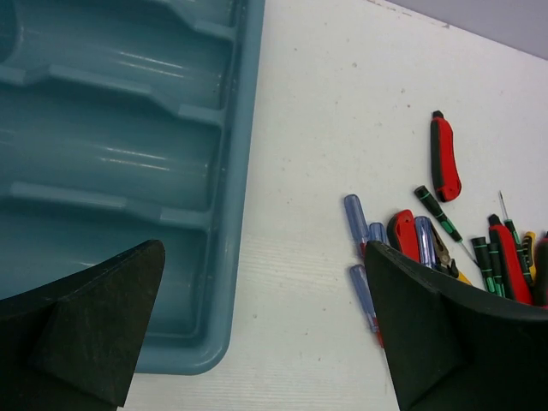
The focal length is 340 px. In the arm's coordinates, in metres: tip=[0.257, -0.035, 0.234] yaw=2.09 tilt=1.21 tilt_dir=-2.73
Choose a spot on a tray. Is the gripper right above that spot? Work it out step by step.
Tray: pixel (128, 94)
Spot straight below the gripper: (220, 280)
Error right in the picture ≈ -0.098 m
Error up in the picture ≈ 0.179 m
Picture right, in the arm's axes = (cos(yaw), sin(yaw)) = (cos(2.09), sin(2.09)) = (-0.496, 0.868)
Picture up, in the arm's axes = (-sin(yaw), cos(yaw)) = (-0.868, -0.496)
Move = error right × picture right + error up × picture up = -0.098 × (-0.496, 0.868) + 0.179 × (-0.868, -0.496) = (-0.107, -0.174) m
Goal = tip + move = (0.257, -0.035) + (-0.107, -0.174) = (0.150, -0.209) m
Distance to move = √((-0.107)² + (-0.174)²) = 0.204 m
Lined up (within 0.02 m)? 0.204 ≥ 0.02, so no
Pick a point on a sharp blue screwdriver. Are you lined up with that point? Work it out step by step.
Sharp blue screwdriver: pixel (358, 276)
Spot straight below the gripper: (220, 280)
Error right in the picture ≈ 0.176 m
Error up in the picture ≈ 0.018 m
Picture right, in the arm's axes = (cos(yaw), sin(yaw)) = (cos(2.09), sin(2.09)) = (-0.496, 0.868)
Picture up, in the arm's axes = (-sin(yaw), cos(yaw)) = (-0.868, -0.496)
Move = error right × picture right + error up × picture up = 0.176 × (-0.496, 0.868) + 0.018 × (-0.868, -0.496) = (-0.103, 0.144) m
Goal = tip + move = (0.257, -0.035) + (-0.103, 0.144) = (0.154, 0.109) m
Distance to move = √((-0.103)² + 0.144²) = 0.177 m
Lined up (within 0.02 m)? 0.177 ≥ 0.02, so no
